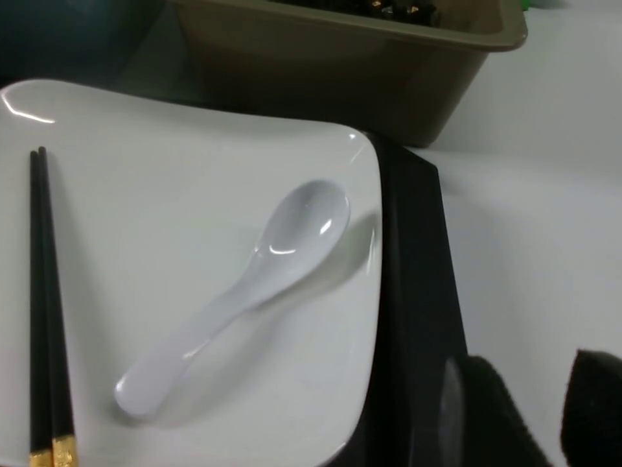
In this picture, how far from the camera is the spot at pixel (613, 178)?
39 cm
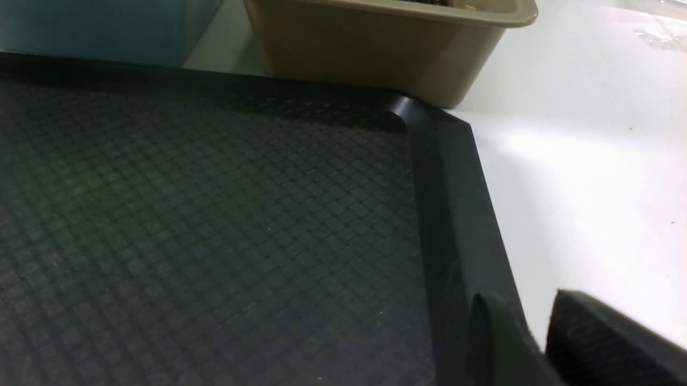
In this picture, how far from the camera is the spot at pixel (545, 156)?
37 cm
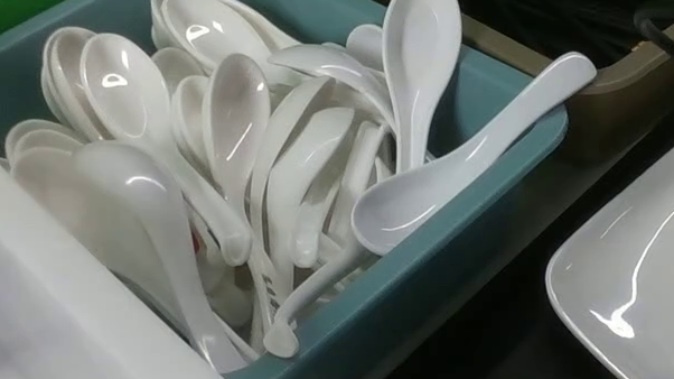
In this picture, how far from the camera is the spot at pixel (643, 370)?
45 cm
